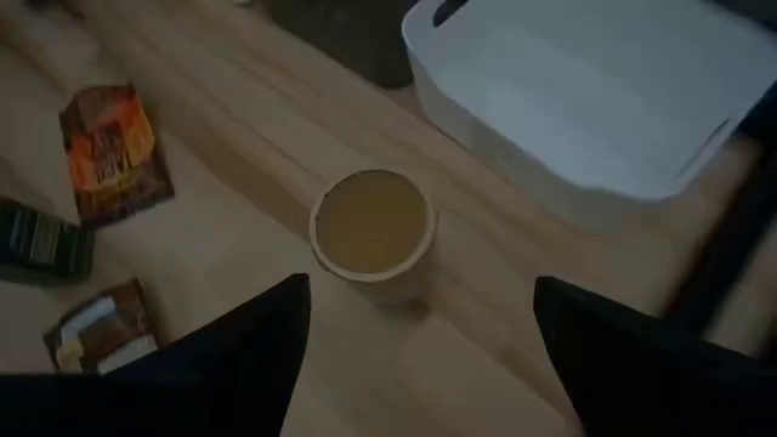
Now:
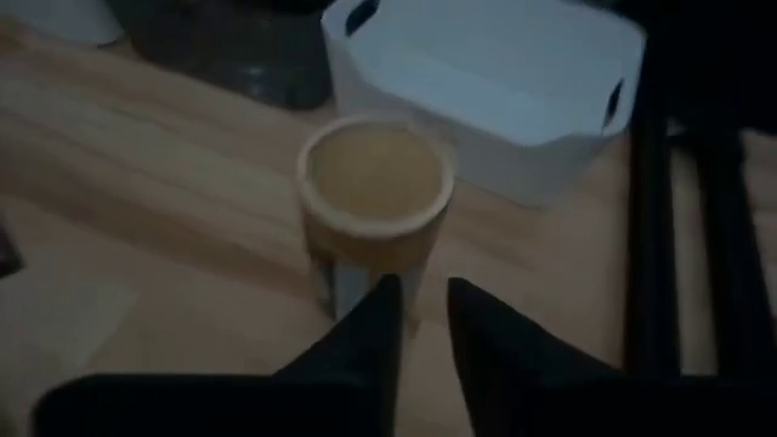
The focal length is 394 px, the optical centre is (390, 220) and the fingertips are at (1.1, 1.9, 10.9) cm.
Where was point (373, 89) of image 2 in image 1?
[443, 95]
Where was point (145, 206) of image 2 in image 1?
[251, 162]
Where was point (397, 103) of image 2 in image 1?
[463, 113]
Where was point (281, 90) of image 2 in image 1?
[371, 67]
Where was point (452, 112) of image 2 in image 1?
[509, 134]
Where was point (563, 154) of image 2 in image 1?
[610, 202]
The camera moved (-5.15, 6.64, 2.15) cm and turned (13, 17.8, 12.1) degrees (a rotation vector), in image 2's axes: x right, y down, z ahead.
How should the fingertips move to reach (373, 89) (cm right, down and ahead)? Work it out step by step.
In image 1: (443, 95)
Lens distortion: small
Corrected for the turn = (443, 95) rotated by (-13, -17.8, -12.1) degrees = (303, 192)
Disparity in y = 192 - 89 = 103 px
Pixels from centre = 192 - 220 = -28 px
Depth = (focal length · move down - pixels from centre · move ahead) / disparity = (394 · 6.64 - (-28) · 2.15) / 103 = (2616.16 - (-60.2)) / 103 = 2676.36 / 103 = 26.0 cm
Right of the camera = (x - centre x) · depth / focal length = (373 - 390) · 26.0 / 394 = -1.1 cm
Down from the camera = (y - centre y) · depth / focal length = (89 - 220) · 26.0 / 394 = -8.6 cm
From the fingertips = (right, down, depth) - fingertips = (-1.1, -8.6, 26.0) - (1.1, 1.9, 10.9) = (-2.2, -10.5, 15.1) cm
Would the fingertips close on that exact spot? no
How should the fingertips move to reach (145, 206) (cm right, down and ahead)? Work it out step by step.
In image 1: (251, 162)
Lens distortion: small
Corrected for the turn = (251, 162) rotated by (-13, -17.8, -12.1) degrees = (90, 300)
Disparity in y = 300 - 206 = 94 px
Pixels from centre = 300 - 220 = 80 px
Depth = (focal length · move down - pixels from centre · move ahead) / disparity = (394 · 6.64 - 80 · 2.15) / 94 = (2616.16 - 172) / 94 = 2444.16 / 94 = 26.0 cm
Right of the camera ≈ -16.3 cm
Down from the camera ≈ -0.9 cm
From the fingertips = (right, down, depth) - fingertips = (-16.3, -0.9, 26.0) - (1.1, 1.9, 10.9) = (-17.4, -2.8, 15.1) cm
Would the fingertips close on that exact spot? no
